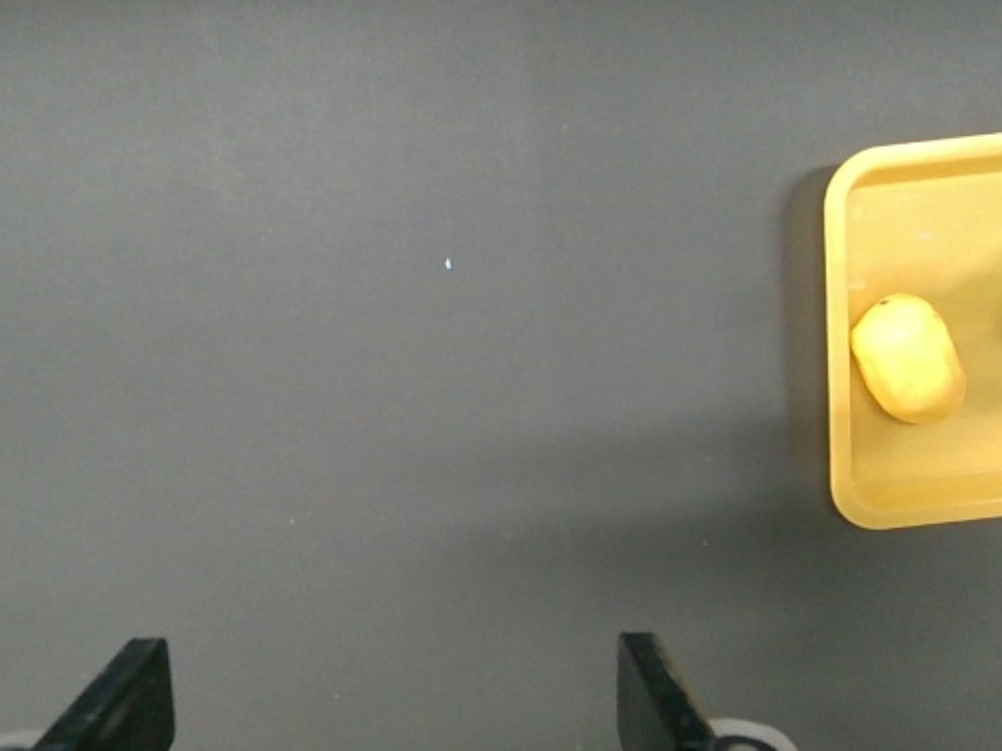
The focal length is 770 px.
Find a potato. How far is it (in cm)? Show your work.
Location: (902, 342)
Edges: (883, 297), (931, 420)
Span in the image = sqrt((931 - 883)**2 + (420 - 297)**2) = 132 px
Real span ~ 9.2 cm
Depth = focal length * real span / span in the image = 770 * 9.2 / 132 = 53.7 cm
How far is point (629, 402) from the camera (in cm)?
55.3
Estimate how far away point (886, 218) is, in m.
0.528
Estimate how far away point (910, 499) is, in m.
0.549
